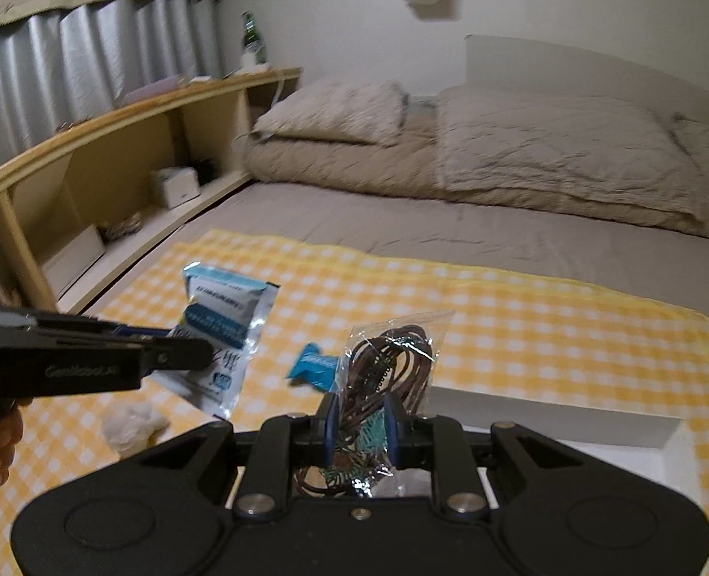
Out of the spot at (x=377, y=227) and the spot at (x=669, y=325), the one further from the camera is the spot at (x=377, y=227).
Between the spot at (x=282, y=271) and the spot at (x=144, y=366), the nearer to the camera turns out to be the spot at (x=144, y=366).
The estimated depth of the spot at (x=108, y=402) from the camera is 360 mm.
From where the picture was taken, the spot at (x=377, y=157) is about 831 mm away.
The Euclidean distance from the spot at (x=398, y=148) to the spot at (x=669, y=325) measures 705 mm.
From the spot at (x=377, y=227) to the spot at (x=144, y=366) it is 613 mm.
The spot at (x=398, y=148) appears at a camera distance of 838 mm.
